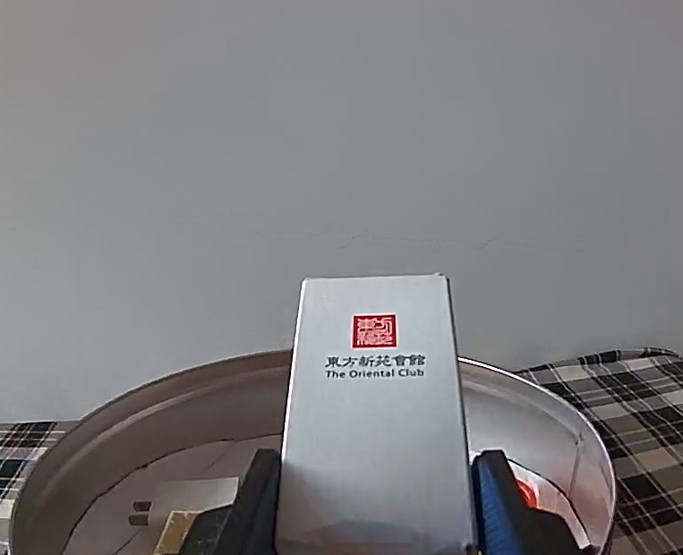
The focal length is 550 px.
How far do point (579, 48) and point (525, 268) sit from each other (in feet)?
0.610

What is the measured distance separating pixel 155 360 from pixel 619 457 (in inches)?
13.46

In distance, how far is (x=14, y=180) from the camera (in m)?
0.375

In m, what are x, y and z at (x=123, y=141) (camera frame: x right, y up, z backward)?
(-0.161, 0.102, -0.376)

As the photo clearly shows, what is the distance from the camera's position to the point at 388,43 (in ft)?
1.226

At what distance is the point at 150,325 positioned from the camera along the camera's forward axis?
1.329 feet

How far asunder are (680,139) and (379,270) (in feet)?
0.965

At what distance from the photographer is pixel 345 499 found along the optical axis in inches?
4.07

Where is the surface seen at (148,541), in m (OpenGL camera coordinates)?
(-0.099, -0.130, -0.242)

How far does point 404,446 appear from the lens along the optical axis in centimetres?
11.0

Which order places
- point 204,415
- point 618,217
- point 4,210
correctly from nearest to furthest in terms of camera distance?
point 204,415 < point 4,210 < point 618,217

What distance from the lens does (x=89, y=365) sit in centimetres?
40.6

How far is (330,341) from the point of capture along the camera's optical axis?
0.130 metres

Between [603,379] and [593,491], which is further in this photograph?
[603,379]

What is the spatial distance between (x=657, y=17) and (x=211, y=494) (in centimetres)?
49.1

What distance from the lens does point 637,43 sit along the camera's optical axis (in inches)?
15.15

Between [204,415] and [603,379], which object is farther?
[603,379]

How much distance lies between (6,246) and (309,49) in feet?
0.916

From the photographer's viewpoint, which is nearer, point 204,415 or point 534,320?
point 204,415

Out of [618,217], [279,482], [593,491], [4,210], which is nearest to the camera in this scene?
[279,482]

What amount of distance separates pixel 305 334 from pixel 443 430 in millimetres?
41

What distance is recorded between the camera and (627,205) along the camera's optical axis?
1.377 ft

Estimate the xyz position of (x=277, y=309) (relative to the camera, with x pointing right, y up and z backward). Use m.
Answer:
(-0.048, -0.024, -0.411)
